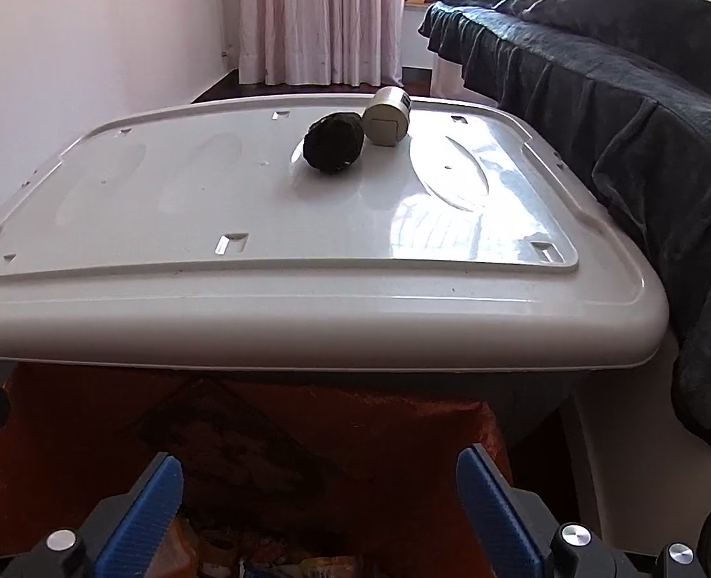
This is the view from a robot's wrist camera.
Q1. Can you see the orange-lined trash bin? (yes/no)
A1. Yes.

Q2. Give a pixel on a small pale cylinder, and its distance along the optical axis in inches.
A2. <388, 116>, 15.5 inches

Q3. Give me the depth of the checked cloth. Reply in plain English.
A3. I can't answer that: there isn't a checked cloth in the photo.

